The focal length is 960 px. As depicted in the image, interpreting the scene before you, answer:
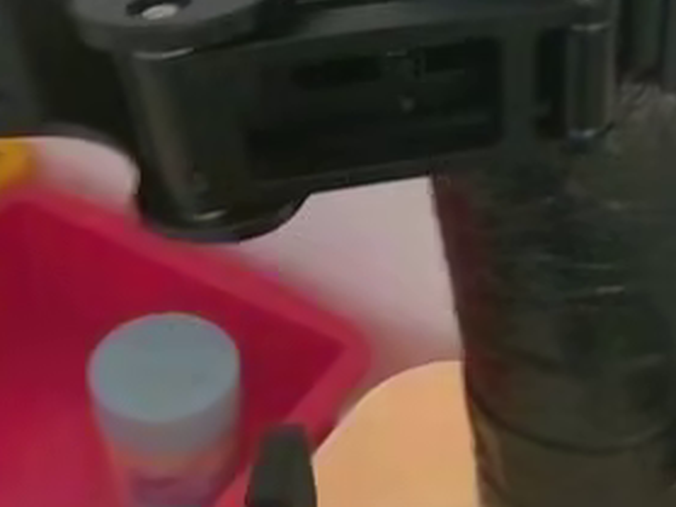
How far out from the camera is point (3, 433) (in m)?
0.413

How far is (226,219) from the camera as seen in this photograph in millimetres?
114

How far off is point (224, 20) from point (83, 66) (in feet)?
0.121

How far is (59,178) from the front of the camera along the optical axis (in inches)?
17.95

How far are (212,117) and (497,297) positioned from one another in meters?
0.049

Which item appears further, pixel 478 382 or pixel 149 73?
pixel 478 382

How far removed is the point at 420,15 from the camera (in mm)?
108

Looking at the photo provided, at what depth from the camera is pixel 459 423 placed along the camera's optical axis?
1.207 ft

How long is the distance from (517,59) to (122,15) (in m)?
0.043

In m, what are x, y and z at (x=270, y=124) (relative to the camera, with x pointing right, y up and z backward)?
(-0.007, 0.015, -0.113)

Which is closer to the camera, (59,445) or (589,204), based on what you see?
(589,204)

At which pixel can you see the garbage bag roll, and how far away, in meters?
(609, 173), 0.115 meters

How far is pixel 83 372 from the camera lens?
0.437 meters

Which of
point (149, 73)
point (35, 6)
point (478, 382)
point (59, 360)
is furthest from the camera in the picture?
point (59, 360)

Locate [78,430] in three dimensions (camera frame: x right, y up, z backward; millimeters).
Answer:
(-106, -74, -414)

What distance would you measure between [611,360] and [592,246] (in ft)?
0.070

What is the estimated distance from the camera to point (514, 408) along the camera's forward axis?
0.148m

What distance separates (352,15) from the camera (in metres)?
0.110
